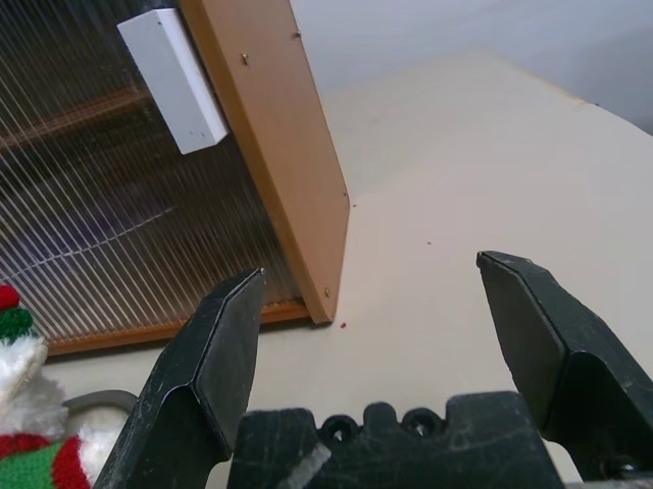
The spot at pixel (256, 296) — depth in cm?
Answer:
10.1 centimeters.
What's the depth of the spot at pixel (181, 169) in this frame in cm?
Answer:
20.1 centimeters.
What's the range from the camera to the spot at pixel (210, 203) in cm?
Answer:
21.1 centimeters.
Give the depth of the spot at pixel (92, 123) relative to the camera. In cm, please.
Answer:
19.2 centimeters.
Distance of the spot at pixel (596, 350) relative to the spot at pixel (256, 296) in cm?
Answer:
7.1 centimeters.
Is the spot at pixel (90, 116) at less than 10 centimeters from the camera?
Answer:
No.
